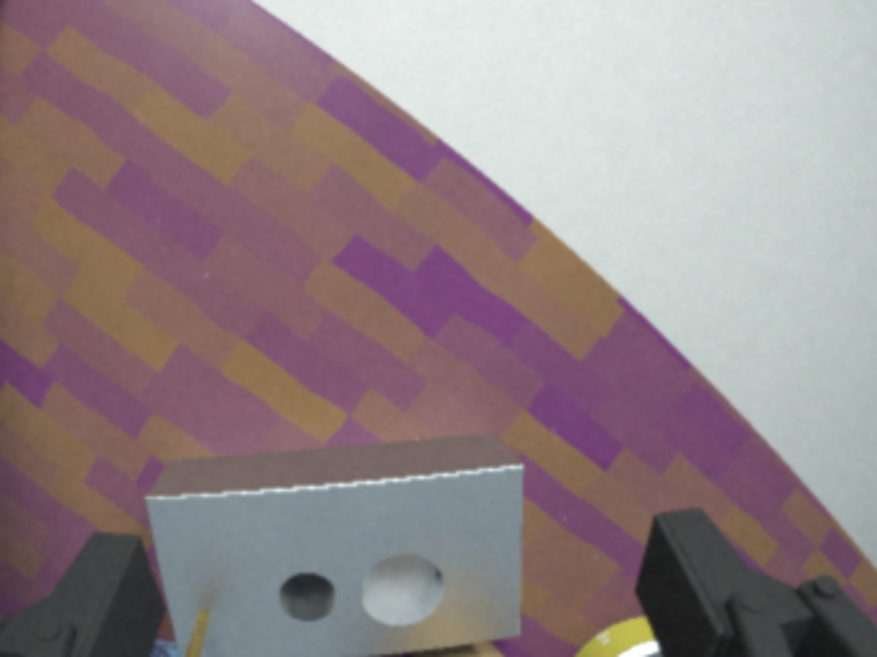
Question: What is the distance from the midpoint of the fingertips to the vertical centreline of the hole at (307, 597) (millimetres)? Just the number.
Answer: 90

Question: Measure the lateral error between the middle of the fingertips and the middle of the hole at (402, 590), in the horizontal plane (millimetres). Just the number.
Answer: 89

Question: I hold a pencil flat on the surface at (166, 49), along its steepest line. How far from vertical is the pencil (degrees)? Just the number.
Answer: 90

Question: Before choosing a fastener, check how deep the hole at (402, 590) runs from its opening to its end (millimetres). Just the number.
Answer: 18

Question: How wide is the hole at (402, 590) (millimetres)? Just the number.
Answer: 37

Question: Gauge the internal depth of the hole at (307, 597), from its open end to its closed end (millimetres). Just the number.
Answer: 36

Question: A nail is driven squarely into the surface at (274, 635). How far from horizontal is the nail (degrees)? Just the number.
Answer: 90

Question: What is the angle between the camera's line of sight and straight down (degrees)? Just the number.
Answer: 13

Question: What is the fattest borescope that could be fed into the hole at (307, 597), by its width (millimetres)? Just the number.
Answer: 25

